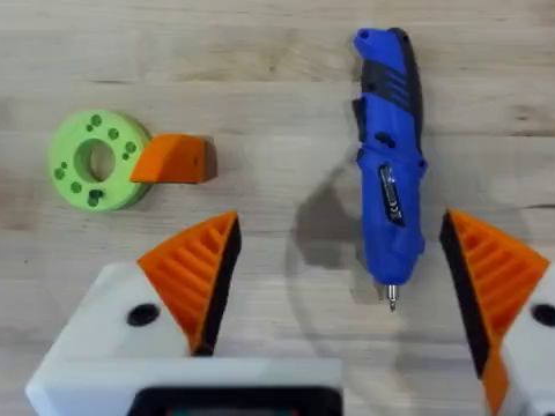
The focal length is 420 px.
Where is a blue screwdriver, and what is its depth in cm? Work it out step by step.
Pixel: (390, 163)
Edges: (382, 29), (399, 286)
Size in pixels = √((399 - 382)² + (286 - 29)²) = 258 px
Physical size ≈ 20.1 cm
Depth = focal length × physical size / size in pixels = 420 × 20.1 / 258 = 32.7 cm
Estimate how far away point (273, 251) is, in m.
0.375
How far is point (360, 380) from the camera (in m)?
0.375
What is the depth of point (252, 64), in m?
0.370
